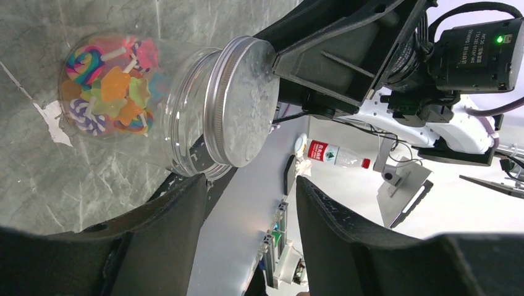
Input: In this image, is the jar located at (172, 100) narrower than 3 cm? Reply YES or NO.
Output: NO.
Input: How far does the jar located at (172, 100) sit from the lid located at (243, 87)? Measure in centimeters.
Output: 4.0 cm.
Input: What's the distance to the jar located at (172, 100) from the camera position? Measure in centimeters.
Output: 14.0 cm.
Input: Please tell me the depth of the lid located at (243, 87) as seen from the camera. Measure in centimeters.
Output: 15.4 cm.
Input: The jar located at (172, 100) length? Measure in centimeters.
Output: 13.9 cm.
